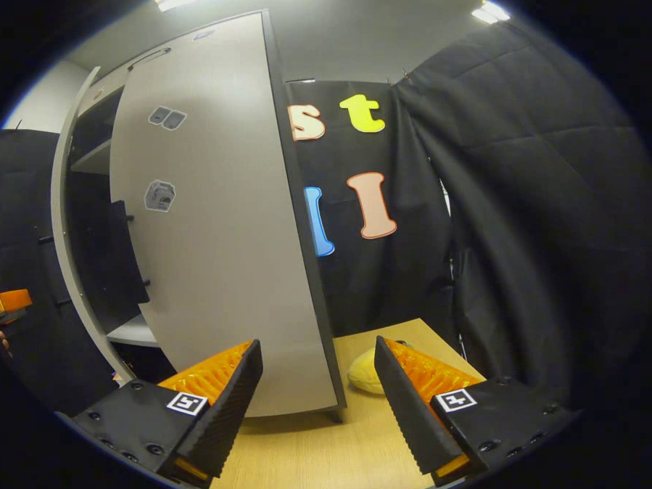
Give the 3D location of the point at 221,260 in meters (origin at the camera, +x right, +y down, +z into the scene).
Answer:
(-0.130, 0.023, 0.266)

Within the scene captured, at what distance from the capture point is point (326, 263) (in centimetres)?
89.3

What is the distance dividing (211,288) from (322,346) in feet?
0.606

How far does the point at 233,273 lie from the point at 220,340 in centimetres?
12.3

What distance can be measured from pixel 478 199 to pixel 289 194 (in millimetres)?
776

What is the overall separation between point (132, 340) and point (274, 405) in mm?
306

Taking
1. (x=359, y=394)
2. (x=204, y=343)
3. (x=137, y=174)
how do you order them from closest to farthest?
(x=137, y=174)
(x=204, y=343)
(x=359, y=394)

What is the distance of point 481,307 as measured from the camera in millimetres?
760

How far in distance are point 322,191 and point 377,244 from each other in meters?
0.336

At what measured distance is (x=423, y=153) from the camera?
3.093 feet

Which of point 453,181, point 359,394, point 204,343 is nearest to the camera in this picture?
point 204,343

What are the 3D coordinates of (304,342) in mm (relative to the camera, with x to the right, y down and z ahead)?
(-30, 159, 304)

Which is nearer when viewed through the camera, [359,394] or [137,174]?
[137,174]

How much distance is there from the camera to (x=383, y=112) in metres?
0.976

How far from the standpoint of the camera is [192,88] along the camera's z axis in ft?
0.711

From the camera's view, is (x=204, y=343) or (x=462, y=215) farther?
(x=462, y=215)

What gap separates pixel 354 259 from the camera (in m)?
0.931

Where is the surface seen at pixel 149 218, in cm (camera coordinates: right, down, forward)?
(-23.1, -3.9, 23.7)

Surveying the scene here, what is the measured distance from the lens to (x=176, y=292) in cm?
26.0

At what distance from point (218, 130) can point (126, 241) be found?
0.647 ft

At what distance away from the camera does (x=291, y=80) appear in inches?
38.11

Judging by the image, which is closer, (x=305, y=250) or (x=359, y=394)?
(x=305, y=250)

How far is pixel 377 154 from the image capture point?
95.8 cm
